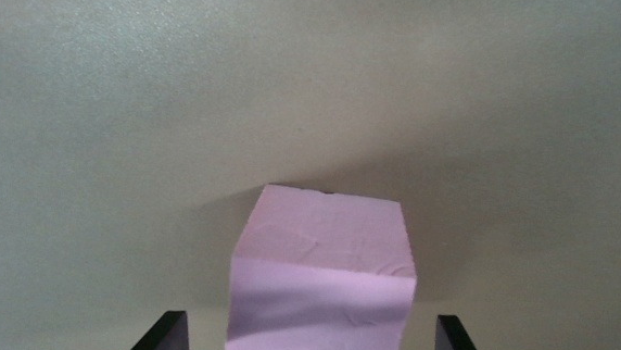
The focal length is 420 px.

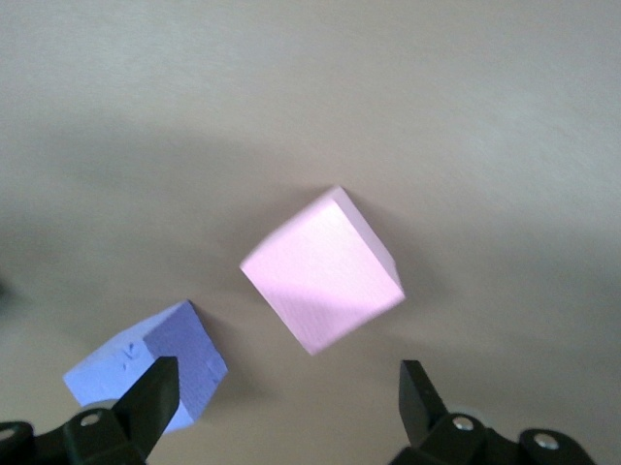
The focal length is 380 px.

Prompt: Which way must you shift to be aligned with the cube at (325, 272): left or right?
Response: right

